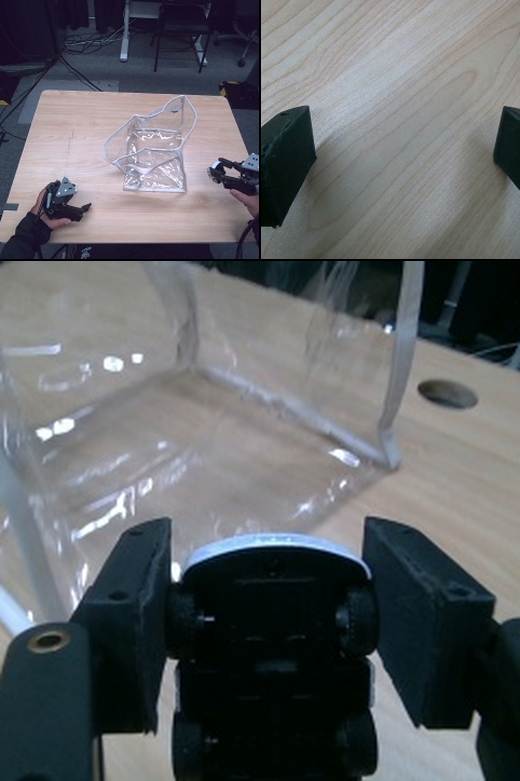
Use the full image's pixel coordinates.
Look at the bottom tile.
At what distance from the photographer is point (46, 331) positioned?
17.41 inches

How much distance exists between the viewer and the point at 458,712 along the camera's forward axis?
75 mm

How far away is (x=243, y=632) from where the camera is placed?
0.302ft

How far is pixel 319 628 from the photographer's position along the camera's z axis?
0.093 m

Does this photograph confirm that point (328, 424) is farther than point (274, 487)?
Yes

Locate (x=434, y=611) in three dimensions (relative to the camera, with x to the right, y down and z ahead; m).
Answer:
(0.026, 0.013, 0.071)

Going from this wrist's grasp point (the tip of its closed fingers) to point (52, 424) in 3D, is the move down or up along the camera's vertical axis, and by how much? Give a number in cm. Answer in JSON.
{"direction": "up", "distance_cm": 7.8}

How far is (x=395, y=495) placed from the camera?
30.8 cm

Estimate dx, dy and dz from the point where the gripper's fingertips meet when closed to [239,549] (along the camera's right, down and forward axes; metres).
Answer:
(-0.005, -0.001, -0.023)

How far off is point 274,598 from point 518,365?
205.7 centimetres

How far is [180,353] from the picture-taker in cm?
38.4

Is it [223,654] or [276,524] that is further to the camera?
[276,524]

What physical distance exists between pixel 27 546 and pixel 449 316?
237.1cm

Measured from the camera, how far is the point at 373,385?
1.339 feet

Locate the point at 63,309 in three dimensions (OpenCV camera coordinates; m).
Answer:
(-0.206, -0.222, 0.479)

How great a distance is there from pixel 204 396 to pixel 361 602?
31.4 cm

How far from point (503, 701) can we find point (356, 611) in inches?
1.19

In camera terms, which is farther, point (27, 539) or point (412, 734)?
point (412, 734)

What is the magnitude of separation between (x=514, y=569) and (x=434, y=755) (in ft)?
0.409

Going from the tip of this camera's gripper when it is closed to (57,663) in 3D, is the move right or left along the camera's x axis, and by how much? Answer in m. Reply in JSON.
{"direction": "left", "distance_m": 0.028}

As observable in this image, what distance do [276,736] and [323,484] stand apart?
22.9cm

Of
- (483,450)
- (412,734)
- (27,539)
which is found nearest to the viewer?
(27,539)

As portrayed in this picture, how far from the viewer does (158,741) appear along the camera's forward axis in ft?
0.624

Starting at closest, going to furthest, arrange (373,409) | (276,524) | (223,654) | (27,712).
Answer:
(27,712) → (223,654) → (276,524) → (373,409)

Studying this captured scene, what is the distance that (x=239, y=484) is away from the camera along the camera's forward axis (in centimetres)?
30.3

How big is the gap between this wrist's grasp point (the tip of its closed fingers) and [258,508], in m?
0.178

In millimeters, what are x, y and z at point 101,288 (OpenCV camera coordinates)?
(-183, -267, 526)
